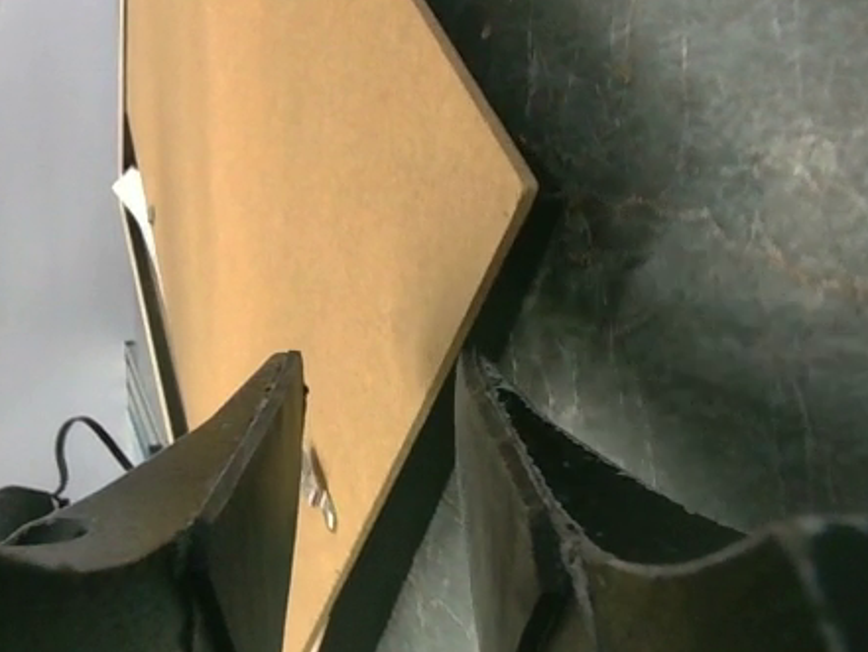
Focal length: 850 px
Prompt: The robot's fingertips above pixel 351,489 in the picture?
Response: yes

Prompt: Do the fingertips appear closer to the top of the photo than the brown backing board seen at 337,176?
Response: no

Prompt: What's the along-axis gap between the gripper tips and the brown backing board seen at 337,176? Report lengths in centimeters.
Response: 5.7 centimeters

